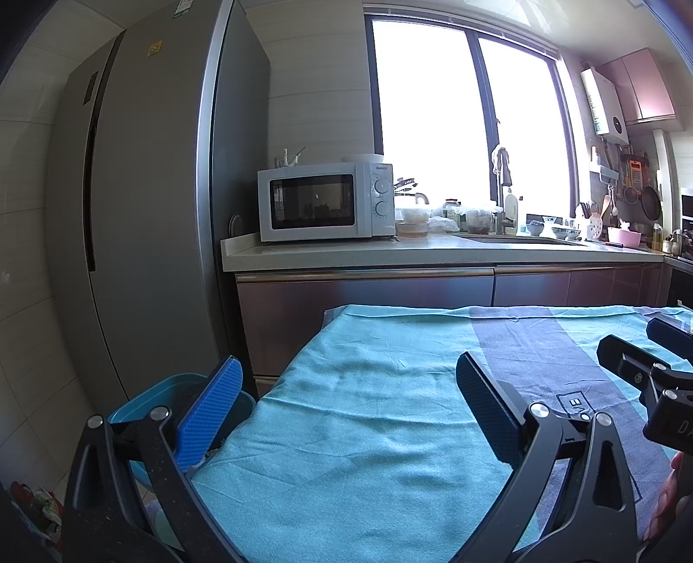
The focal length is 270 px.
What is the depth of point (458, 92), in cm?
115.9
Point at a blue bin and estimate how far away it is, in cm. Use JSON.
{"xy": [167, 392], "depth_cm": 32.5}
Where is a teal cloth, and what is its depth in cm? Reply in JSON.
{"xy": [364, 458], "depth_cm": 17.1}
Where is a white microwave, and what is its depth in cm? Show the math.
Position in the image: (345, 200)
Opposite edges: (258, 204), (393, 198)
Size in the image = √((393 − 258)² + (204 − 198)²) = 135 px
Real size ≈ 44.7 cm
Depth = focal length × real size / size in the image = 270 × 44.7 / 135 = 89.4 cm
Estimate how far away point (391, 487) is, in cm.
14.2
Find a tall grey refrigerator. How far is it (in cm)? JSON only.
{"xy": [157, 157], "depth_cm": 51.0}
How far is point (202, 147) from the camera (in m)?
0.540
